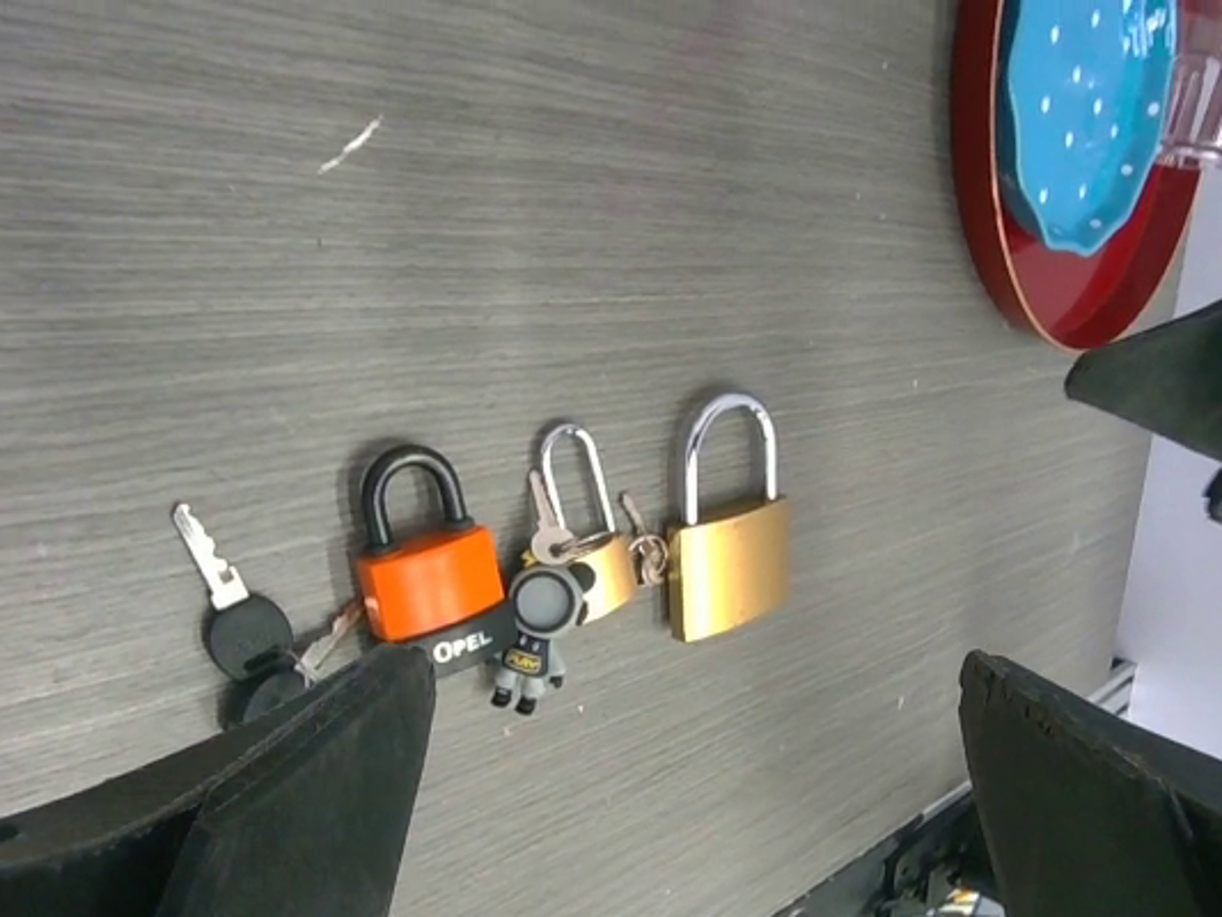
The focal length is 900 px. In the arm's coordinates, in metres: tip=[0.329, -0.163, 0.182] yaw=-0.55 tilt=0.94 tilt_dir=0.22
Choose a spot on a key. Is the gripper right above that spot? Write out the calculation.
Key: pixel (248, 631)
Spot straight below the gripper: (298, 504)
Gap right in the picture ≈ -0.020 m
Gap up in the picture ≈ -0.033 m
Picture right, in the arm's axes = (cos(yaw), sin(yaw)) = (cos(-0.55), sin(-0.55)) = (0.853, -0.523)
Picture up, in the arm's axes = (-sin(yaw), cos(yaw)) = (0.523, 0.853)
Move = gap right × picture right + gap up × picture up = -0.020 × (0.853, -0.523) + (-0.033) × (0.523, 0.853) = (-0.034, -0.018) m
Goal = tip + move = (0.329, -0.163) + (-0.034, -0.018) = (0.295, -0.181) m
Distance to move = √((-0.034)² + (-0.018)²) = 0.038 m
Lined up (within 0.02 m)? 0.038 ≥ 0.02, so no
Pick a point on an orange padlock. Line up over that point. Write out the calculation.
Orange padlock: pixel (432, 585)
Spot straight below the gripper: (298, 504)
Gap right in the picture ≈ 0.029 m
Gap up in the picture ≈ -0.027 m
Picture right, in the arm's axes = (cos(yaw), sin(yaw)) = (cos(-0.55), sin(-0.55)) = (0.853, -0.523)
Picture up, in the arm's axes = (-sin(yaw), cos(yaw)) = (0.523, 0.853)
Move = gap right × picture right + gap up × picture up = 0.029 × (0.853, -0.523) + (-0.027) × (0.523, 0.853) = (0.011, -0.038) m
Goal = tip + move = (0.329, -0.163) + (0.011, -0.038) = (0.340, -0.201) m
Distance to move = √(0.011² + (-0.038)²) = 0.040 m
Lined up before moving (within 0.02 m)? 0.040 ≥ 0.02, so no
